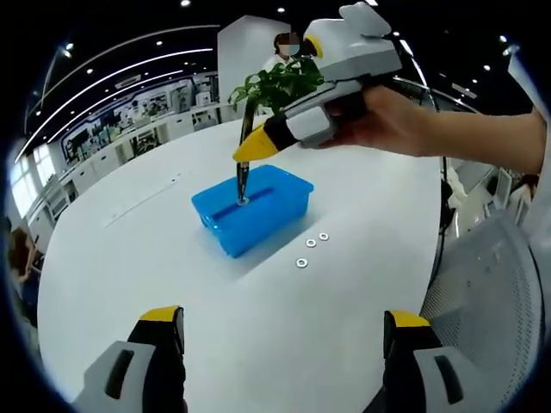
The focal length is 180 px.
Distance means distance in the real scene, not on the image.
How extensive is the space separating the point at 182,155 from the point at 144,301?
0.56 m

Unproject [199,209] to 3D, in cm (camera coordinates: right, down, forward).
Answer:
(-12.7, -1.6, 24.7)

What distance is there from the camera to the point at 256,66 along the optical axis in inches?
71.10

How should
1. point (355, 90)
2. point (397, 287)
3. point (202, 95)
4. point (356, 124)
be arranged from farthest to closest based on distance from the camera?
point (202, 95) > point (397, 287) > point (356, 124) > point (355, 90)

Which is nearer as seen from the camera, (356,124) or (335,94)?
(335,94)

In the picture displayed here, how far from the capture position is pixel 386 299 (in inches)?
7.73

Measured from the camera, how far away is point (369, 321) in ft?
0.58

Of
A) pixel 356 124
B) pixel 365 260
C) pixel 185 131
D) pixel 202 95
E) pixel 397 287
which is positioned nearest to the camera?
pixel 356 124

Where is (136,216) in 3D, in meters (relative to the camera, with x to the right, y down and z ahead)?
(-0.346, -0.010, 0.319)

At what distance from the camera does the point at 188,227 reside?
0.29 meters

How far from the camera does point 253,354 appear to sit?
0.15m

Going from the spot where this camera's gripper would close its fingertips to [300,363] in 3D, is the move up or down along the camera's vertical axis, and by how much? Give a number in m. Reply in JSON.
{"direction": "down", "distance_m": 0.092}

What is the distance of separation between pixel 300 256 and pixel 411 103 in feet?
0.76

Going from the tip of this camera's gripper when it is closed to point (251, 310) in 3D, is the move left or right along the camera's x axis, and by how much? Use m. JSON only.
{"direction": "left", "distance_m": 0.043}

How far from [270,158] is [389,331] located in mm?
495

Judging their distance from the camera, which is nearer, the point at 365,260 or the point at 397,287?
the point at 397,287

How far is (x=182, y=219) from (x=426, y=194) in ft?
1.97

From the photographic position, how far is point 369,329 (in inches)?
6.66

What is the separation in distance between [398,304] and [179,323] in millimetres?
245

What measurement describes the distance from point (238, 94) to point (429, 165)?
2.628 ft

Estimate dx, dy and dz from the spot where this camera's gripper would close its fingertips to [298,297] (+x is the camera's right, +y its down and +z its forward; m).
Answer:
(0.013, 0.035, 0.092)

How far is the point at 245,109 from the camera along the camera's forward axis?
14.8cm

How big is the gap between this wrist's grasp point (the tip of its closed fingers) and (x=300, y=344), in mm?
91

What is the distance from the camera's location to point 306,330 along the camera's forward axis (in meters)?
0.18

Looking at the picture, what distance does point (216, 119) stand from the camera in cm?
287.6

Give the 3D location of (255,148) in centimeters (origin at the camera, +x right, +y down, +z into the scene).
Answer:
(-2.6, -6.4, 15.2)

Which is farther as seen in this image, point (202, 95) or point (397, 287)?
point (202, 95)
